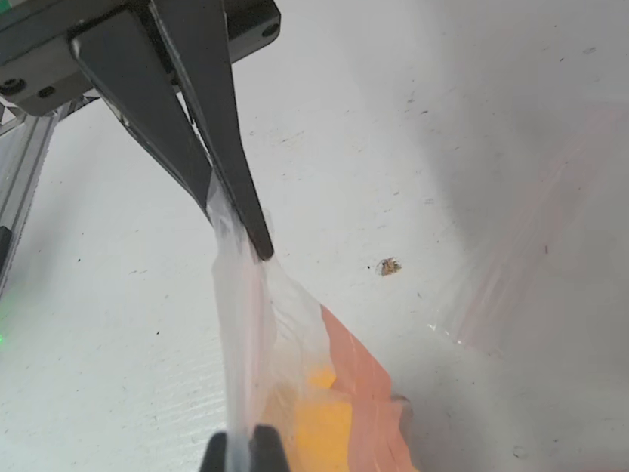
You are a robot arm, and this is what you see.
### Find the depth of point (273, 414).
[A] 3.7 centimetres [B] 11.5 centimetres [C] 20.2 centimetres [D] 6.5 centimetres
B

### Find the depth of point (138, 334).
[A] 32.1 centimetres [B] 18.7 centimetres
A

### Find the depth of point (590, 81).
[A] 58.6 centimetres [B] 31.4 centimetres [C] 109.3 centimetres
B

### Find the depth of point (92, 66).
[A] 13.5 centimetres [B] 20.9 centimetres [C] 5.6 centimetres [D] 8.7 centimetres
A

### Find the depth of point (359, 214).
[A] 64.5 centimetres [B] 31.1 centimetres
B

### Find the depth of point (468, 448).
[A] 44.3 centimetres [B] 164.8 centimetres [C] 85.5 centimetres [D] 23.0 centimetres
D

